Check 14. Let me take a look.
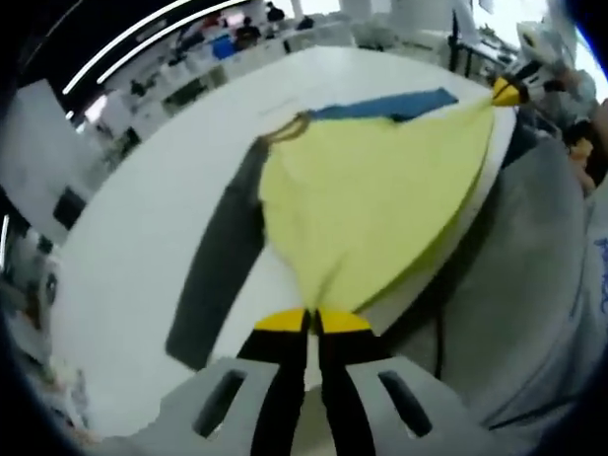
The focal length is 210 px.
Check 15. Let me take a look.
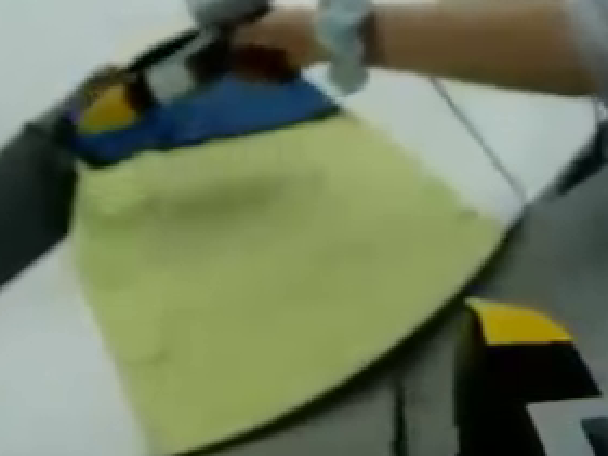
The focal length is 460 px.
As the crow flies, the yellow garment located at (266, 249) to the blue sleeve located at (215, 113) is 190 mm.
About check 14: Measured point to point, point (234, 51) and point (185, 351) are 2703 mm apart.
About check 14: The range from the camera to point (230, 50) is 1644 mm.
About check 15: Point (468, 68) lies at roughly 316 mm from the camera.
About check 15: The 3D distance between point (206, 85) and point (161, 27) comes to 380 mm.
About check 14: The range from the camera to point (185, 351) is 235 mm.
